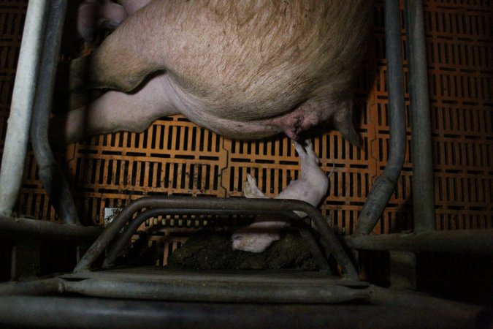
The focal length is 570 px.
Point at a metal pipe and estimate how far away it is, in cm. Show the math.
Pixel: (217, 289)
Edge pixels: (63, 287), (368, 294)
Apparent size = √((368 - 63)² + (294 - 287)²) = 305 px
True size ≈ 50.0 cm
Distance = focal length × true size / apparent size = 570 × 50.0 / 305 = 93.4 cm
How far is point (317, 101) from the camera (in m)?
1.266
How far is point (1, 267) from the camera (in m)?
1.245
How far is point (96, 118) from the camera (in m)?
1.397
